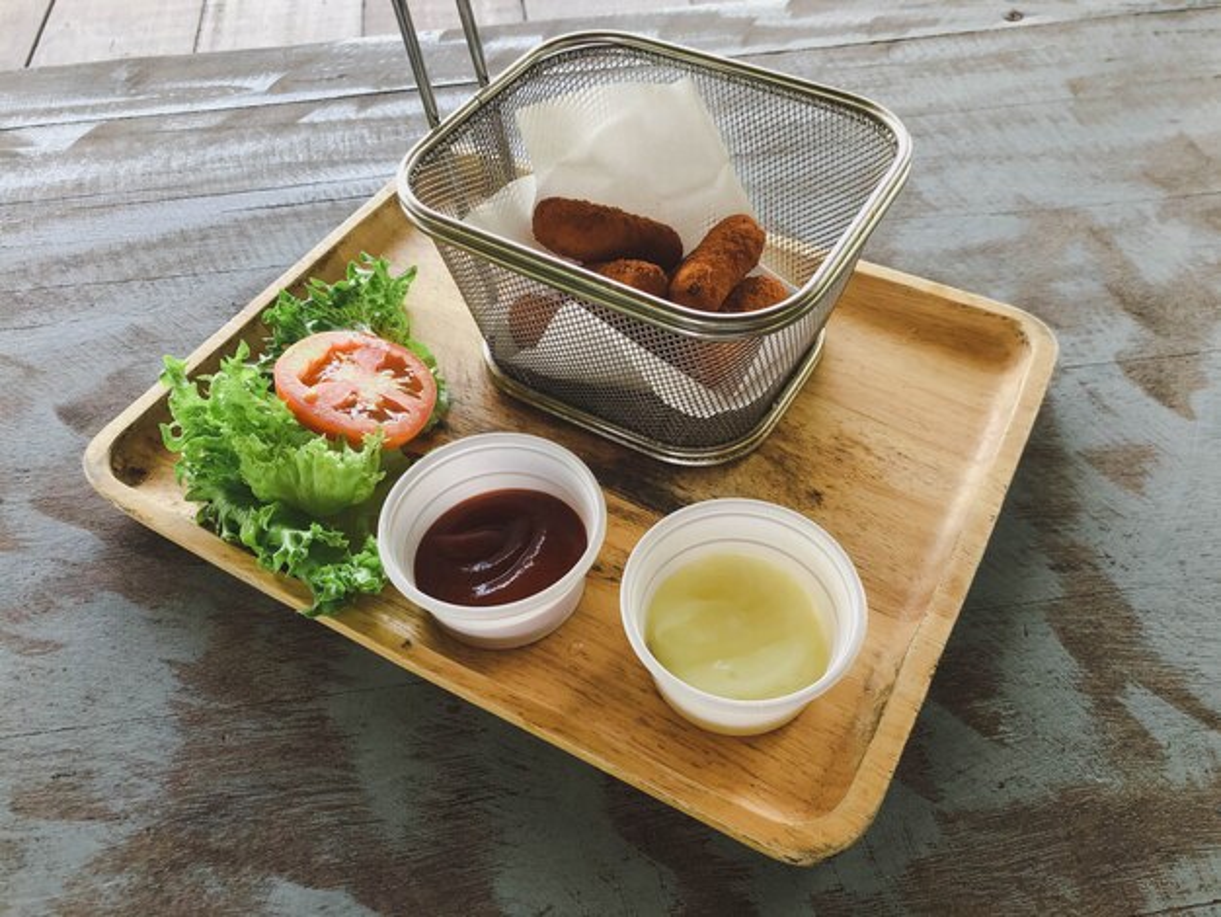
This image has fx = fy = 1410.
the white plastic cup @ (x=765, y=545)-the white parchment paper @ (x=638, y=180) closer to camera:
the white plastic cup
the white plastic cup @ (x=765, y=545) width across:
66mm
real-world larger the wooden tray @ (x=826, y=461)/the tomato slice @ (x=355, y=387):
the wooden tray
